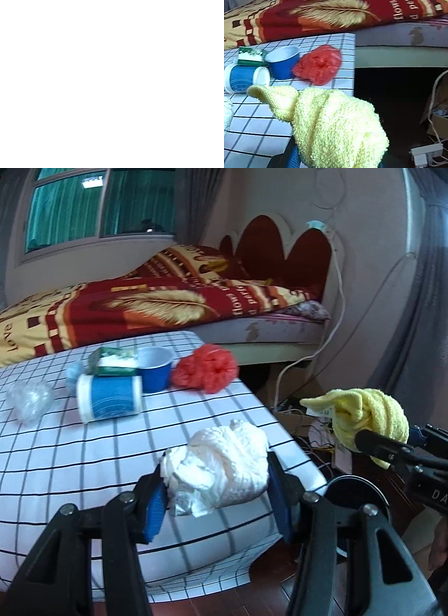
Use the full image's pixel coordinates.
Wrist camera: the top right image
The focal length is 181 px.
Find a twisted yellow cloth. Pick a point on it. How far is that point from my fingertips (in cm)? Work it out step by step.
Where the fingertips would meet: at (336, 143), depth ≈ 12.9 cm
Twisted yellow cloth: at (338, 129), depth ≈ 8.9 cm
Forward = object depth - fingertip depth = 8.9 - 12.9 = -4.0 cm
Right of the fingertips ≈ 0.1 cm
Down from the fingertips ≈ -1.9 cm
Total distance = √(forward² + right² + down²) = √((-4.0)² + 0.1² + (-1.9)²) = 4.4 cm
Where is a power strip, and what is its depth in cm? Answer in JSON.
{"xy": [426, 154], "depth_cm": 59.9}
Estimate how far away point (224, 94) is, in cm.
37.3
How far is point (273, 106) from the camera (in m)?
0.106
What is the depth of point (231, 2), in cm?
180.5
